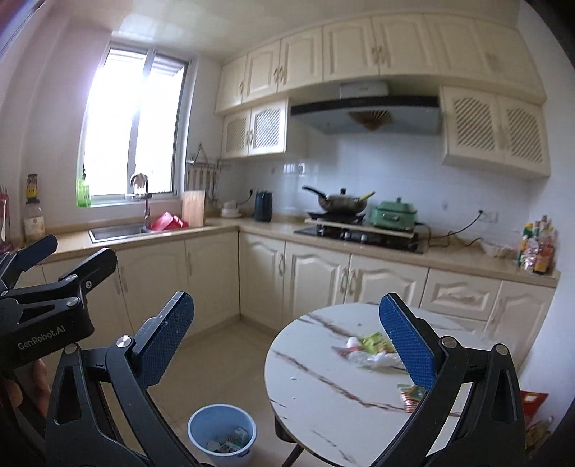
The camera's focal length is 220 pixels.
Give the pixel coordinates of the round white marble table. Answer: (x=323, y=381)
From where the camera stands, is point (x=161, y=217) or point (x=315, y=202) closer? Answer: point (x=161, y=217)
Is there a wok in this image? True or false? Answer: true
